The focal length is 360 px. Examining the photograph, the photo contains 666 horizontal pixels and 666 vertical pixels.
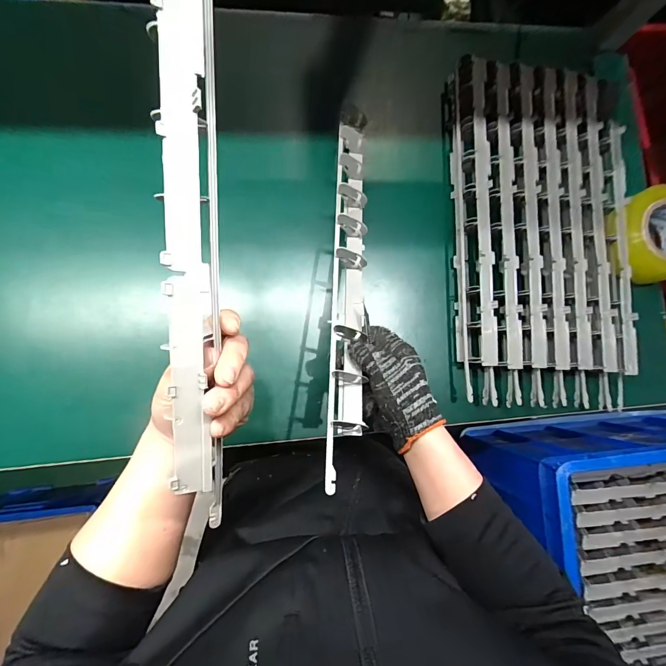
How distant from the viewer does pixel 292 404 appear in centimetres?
47.4

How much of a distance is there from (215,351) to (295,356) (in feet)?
0.787

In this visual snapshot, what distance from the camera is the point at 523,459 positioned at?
0.602 m

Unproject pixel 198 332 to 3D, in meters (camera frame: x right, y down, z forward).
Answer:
(-0.083, 0.000, 0.224)

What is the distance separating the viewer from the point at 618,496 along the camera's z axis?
0.578 meters

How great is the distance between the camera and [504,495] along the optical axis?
0.634 meters

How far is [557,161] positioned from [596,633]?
0.530 meters

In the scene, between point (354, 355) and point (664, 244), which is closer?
point (354, 355)

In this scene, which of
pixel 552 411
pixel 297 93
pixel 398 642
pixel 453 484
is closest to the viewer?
pixel 398 642

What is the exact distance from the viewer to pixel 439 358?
1.681 feet

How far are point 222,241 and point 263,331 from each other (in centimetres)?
13.4

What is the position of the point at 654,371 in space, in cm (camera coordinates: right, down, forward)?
(48.8, 5.9, 55.1)

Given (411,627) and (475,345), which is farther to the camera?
(475,345)

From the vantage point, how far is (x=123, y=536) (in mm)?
280

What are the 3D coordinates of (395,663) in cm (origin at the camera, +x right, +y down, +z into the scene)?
(3.1, 16.1, 17.7)

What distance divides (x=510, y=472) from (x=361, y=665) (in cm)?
54.2

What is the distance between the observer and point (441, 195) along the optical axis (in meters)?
0.529

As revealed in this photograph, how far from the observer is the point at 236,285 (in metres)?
0.486

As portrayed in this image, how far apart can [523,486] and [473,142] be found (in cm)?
53.1

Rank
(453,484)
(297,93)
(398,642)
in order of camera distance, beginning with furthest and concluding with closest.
(297,93)
(453,484)
(398,642)

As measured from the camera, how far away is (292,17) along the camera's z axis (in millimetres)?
517

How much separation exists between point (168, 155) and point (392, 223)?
1.254ft

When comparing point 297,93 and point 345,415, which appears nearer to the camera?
point 345,415
